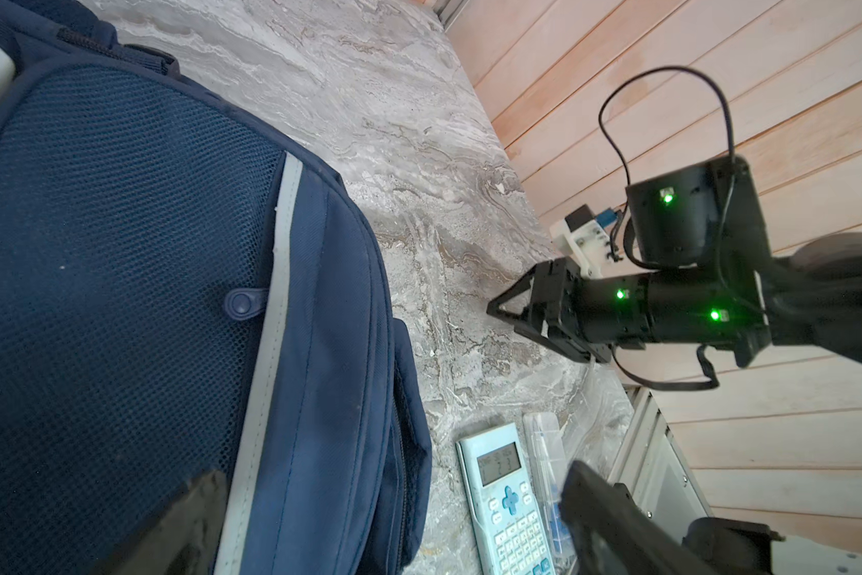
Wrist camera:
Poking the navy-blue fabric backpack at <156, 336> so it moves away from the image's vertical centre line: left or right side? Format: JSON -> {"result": "right"}
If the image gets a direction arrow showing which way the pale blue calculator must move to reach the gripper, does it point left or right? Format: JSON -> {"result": "left"}
